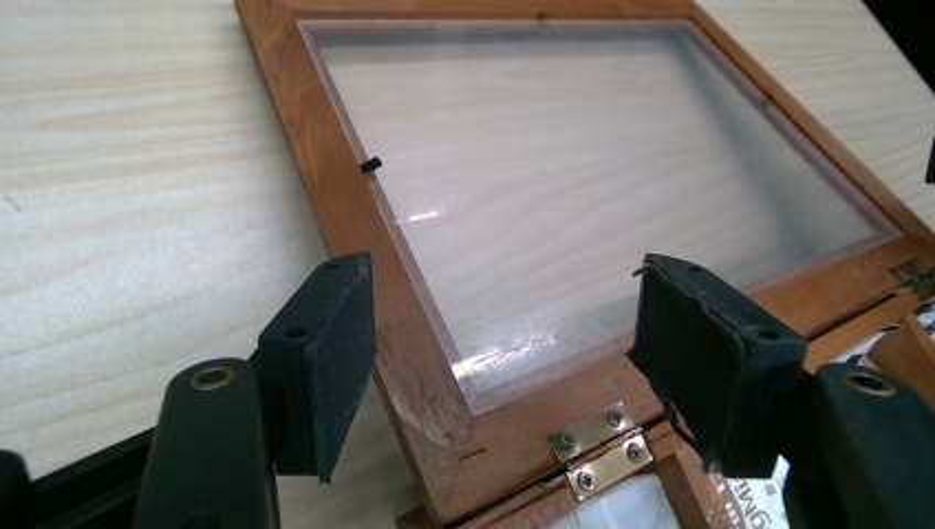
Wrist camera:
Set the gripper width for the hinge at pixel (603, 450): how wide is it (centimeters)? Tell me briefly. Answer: 1.5 cm or so.
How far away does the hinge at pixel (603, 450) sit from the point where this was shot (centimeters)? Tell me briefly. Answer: It's roughly 11.5 cm from the lens.
